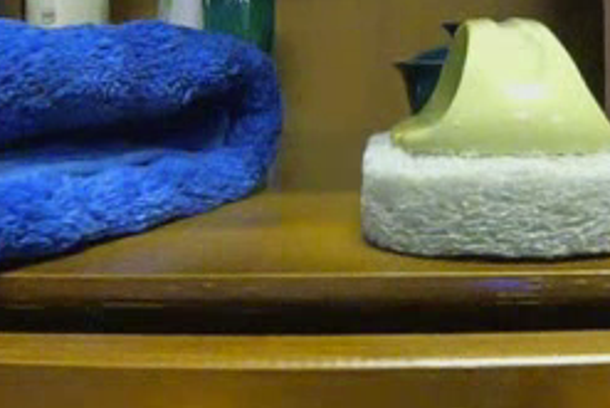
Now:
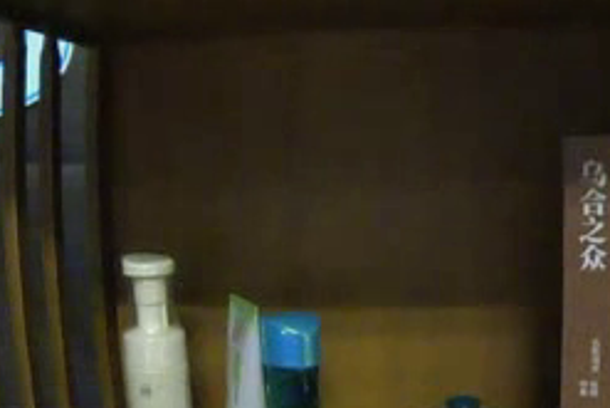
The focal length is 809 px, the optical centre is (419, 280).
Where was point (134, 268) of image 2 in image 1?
out of view
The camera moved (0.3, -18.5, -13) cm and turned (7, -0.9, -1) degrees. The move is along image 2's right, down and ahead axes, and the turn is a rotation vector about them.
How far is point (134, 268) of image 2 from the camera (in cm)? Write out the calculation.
Same point in image 1: out of view, so can't triangulate
Estimated depth ≈ 49.2 cm
